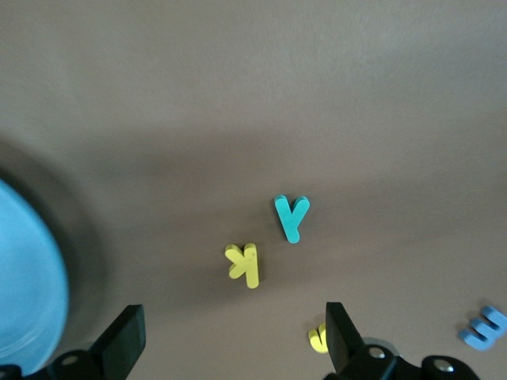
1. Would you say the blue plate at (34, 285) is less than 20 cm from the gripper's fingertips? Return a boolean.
True
